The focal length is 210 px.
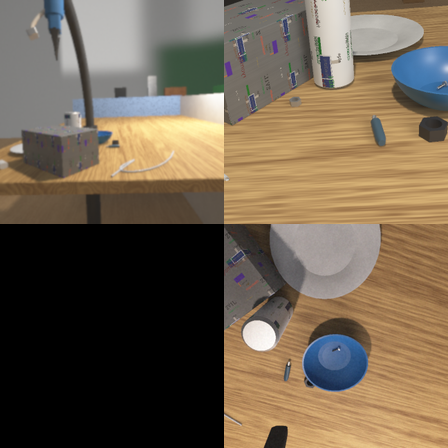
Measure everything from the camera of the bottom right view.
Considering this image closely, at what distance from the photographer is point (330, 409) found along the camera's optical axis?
0.505m

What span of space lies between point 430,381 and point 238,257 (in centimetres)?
44.8

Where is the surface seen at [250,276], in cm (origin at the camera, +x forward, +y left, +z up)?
(28.9, 12.0, 8.4)

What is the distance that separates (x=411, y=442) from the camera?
553mm

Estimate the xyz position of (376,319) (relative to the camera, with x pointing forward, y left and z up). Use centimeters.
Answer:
(42.0, -7.8, 3.3)

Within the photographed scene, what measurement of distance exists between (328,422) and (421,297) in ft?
1.169

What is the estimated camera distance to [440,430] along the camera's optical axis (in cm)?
53.9

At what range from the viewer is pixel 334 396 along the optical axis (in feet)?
1.607

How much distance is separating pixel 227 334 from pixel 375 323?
0.996 feet

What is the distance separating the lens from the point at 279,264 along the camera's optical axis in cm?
36.0

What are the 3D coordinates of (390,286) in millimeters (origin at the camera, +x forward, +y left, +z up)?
(397, -99, 91)

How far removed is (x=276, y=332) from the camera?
0.283m

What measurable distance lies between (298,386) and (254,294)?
253mm

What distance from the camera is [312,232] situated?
35.2 centimetres

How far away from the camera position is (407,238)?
366 mm

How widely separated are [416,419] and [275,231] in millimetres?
511

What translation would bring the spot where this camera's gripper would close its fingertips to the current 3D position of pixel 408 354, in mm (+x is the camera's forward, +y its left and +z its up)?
(367, -137, 0)

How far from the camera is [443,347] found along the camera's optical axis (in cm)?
45.0

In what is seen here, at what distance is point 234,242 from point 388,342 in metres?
0.326
